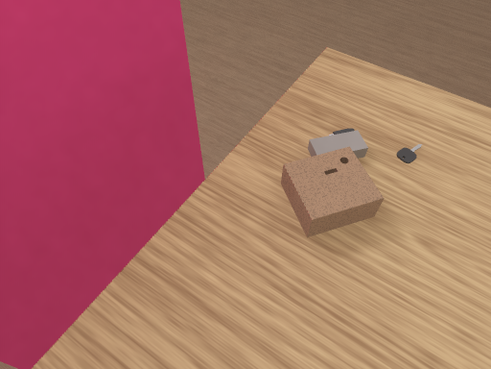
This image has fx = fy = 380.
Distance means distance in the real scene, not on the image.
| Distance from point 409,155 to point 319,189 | 6.8 inches |
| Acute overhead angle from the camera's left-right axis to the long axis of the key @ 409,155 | 37 degrees |
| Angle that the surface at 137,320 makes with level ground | 0 degrees |
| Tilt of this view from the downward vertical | 36 degrees |
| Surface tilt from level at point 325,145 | 0 degrees |
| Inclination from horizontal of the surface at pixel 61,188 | 90 degrees |
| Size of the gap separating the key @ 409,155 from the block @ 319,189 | 3.2 inches |
